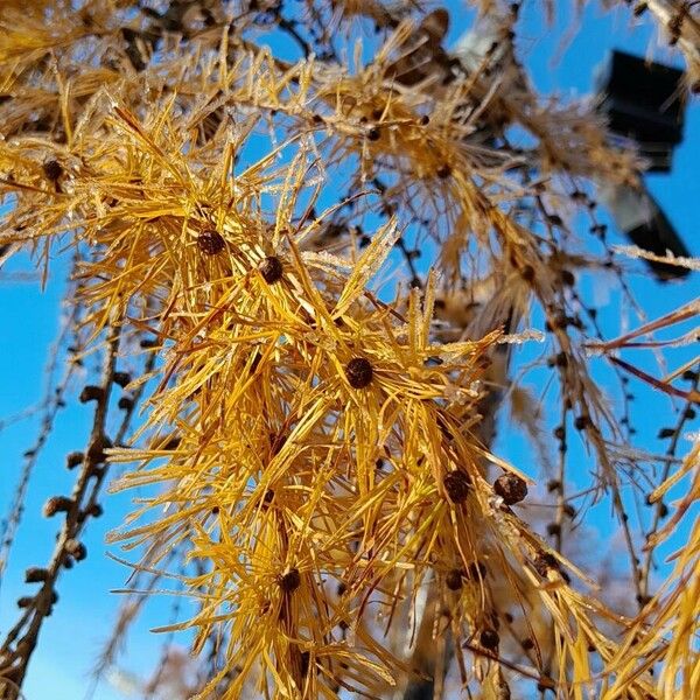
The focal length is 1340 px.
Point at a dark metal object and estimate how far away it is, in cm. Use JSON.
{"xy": [656, 140], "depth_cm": 219.5}
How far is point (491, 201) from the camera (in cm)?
138.5
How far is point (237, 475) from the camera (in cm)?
108.6
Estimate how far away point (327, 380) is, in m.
1.063
